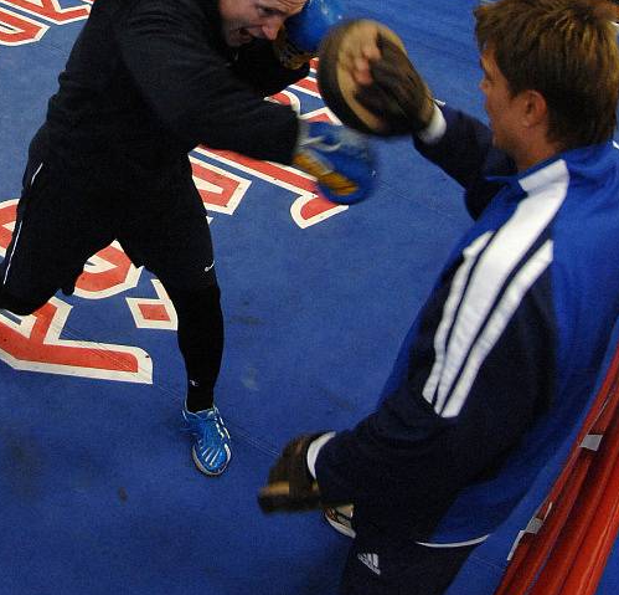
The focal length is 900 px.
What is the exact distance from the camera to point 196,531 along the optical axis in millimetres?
2540

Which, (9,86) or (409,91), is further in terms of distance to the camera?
(9,86)

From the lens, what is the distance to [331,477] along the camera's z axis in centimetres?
154

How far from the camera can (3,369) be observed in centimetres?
296

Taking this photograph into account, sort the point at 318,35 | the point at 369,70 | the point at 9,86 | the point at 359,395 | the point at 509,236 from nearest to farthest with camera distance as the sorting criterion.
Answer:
the point at 509,236 < the point at 369,70 < the point at 318,35 < the point at 359,395 < the point at 9,86

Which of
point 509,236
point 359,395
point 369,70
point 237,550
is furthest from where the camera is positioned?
point 359,395

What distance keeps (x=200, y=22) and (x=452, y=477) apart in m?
1.13

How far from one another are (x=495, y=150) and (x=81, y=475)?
5.16 ft

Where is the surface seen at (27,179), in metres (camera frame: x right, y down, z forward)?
(-0.76, -0.32, 2.41)

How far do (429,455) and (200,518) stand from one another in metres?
1.32

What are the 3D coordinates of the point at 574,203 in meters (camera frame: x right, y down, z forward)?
(0.40, -0.14, 1.38)

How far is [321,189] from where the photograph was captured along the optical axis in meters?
2.04

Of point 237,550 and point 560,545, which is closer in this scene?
point 560,545

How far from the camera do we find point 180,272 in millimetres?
2457

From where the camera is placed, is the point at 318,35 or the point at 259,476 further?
the point at 259,476

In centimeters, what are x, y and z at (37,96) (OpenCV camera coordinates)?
(-134, -99, 443)

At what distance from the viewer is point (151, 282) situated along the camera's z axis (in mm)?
3430

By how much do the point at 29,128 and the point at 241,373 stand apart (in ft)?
6.09

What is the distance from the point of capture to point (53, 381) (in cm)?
295

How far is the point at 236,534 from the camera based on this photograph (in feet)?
8.36

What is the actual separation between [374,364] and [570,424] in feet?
5.35

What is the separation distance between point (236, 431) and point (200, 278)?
0.62 metres

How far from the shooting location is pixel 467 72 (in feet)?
17.2
